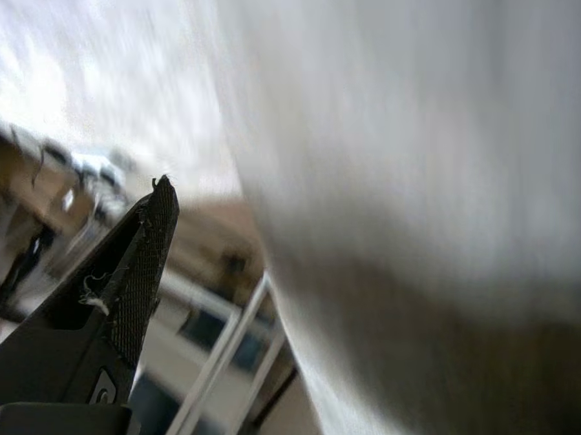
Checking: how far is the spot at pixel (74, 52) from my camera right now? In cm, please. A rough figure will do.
about 52 centimeters
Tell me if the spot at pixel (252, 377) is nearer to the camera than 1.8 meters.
yes
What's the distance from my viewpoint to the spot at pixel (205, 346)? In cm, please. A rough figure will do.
about 120 centimeters
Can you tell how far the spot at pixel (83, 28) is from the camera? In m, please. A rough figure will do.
about 0.45 meters
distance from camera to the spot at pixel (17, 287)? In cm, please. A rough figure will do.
about 168 centimeters
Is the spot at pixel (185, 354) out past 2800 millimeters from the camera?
no
